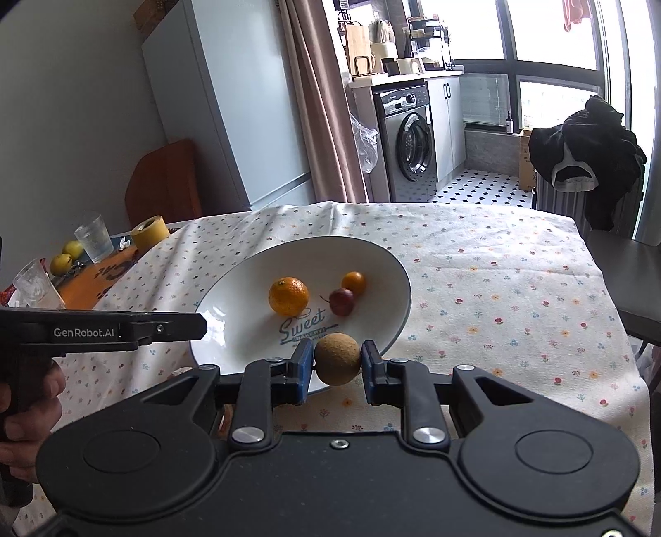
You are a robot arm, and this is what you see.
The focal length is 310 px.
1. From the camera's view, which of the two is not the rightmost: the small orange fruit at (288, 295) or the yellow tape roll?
the yellow tape roll
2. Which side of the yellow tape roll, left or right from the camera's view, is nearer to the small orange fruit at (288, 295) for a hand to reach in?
right
